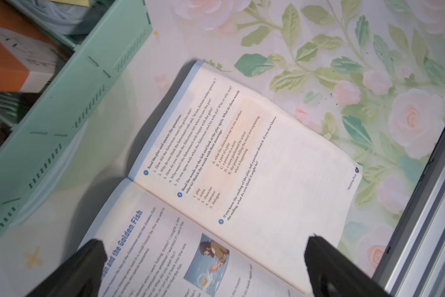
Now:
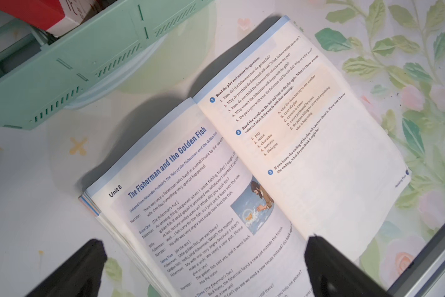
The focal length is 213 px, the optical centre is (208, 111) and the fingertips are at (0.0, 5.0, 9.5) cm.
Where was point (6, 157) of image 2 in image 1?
out of view
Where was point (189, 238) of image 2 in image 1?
out of view
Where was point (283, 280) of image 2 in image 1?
out of view
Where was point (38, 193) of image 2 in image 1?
out of view
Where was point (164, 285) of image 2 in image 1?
out of view
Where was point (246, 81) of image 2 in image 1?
[173, 144]
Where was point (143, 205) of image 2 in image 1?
out of view
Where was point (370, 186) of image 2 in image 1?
[322, 199]
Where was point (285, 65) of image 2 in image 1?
[209, 112]
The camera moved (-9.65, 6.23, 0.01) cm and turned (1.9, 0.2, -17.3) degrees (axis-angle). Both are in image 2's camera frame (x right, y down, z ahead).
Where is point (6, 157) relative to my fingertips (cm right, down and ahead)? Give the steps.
Match in image 1: out of view, so can't triangulate
Depth ≈ 23.3 cm
Right of the camera ≈ -22.2 cm
Down from the camera ≈ 4.7 cm
Offset = (right, down, depth) − fingertips = (-22.2, 4.7, 23.3) − (0.0, 5.0, 9.5) = (-22.2, -0.3, 13.8) cm
Between the fingers? no
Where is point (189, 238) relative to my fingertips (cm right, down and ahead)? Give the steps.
Match in image 1: out of view, so can't triangulate
Depth ≈ 23.2 cm
Right of the camera ≈ -2.0 cm
Down from the camera ≈ 13.0 cm
Offset = (right, down, depth) − fingertips = (-2.0, 13.0, 23.2) − (0.0, 5.0, 9.5) = (-2.0, 8.0, 13.7) cm
Between the fingers? no
